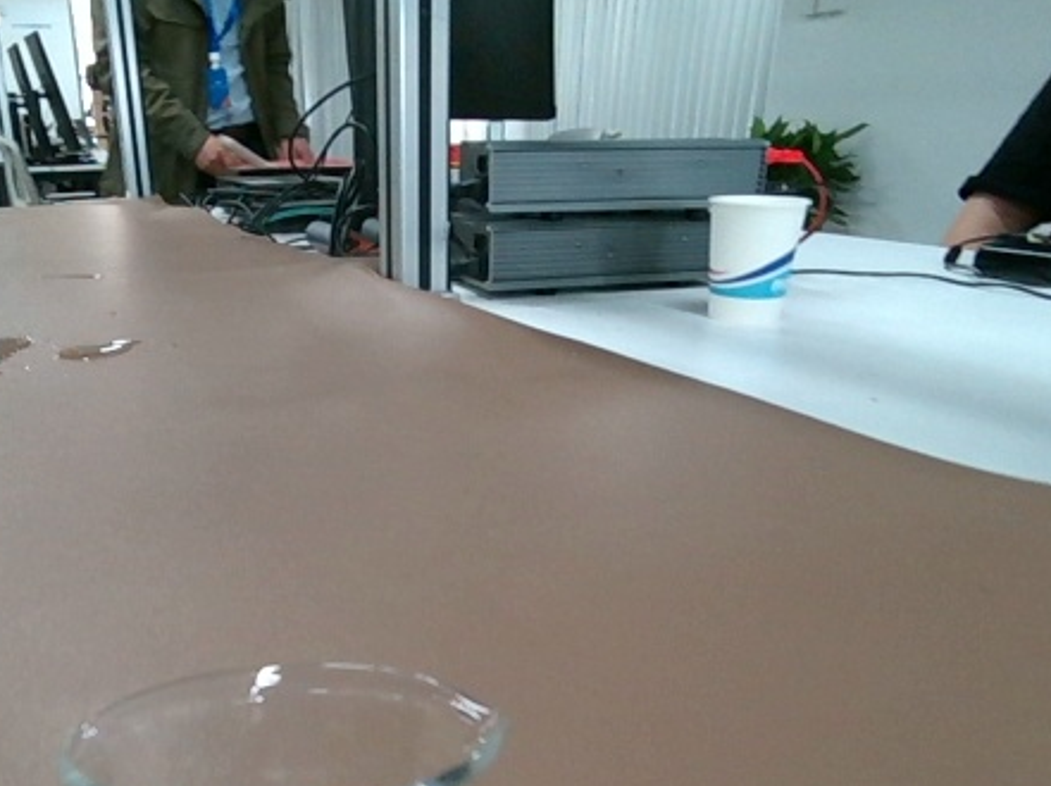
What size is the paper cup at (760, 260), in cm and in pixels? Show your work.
Physical span ≈ 8.7 cm
Opposite edges: (760, 196), (760, 322)
Apparent span = 322 - 196 = 126 px
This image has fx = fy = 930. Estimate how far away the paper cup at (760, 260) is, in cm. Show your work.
Distance = focal length · physical span / apparent span = 930 · 8.7 / 126 = 64.2 cm
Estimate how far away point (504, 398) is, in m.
0.455
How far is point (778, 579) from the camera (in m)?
0.273
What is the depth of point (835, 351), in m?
0.591
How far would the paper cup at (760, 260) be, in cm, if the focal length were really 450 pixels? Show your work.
Distance = focal length · physical span / apparent span = 450 · 8.7 / 126 = 31.1 cm
